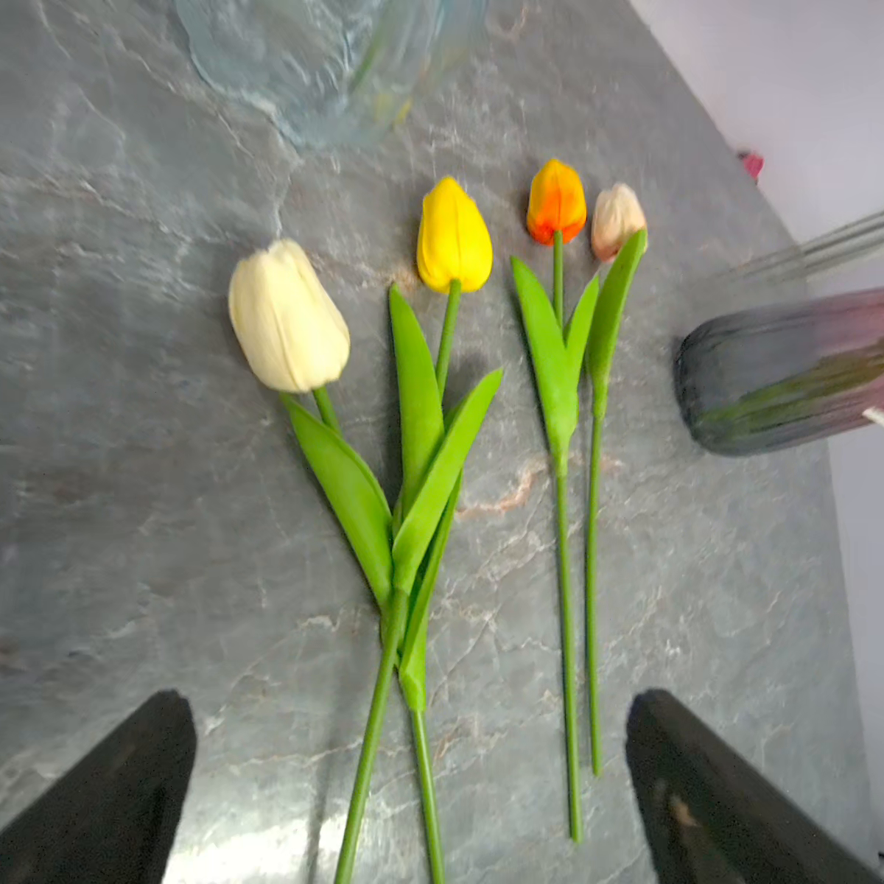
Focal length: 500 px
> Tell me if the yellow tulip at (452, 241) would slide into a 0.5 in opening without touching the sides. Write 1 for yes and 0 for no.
0
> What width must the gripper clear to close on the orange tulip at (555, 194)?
1.2 in wide.
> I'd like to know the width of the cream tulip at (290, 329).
Looks like 1.2 in.
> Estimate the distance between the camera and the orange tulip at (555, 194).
Roughly 10.6 in.
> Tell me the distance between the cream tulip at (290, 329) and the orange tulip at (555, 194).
Estimated: 7.5 in.
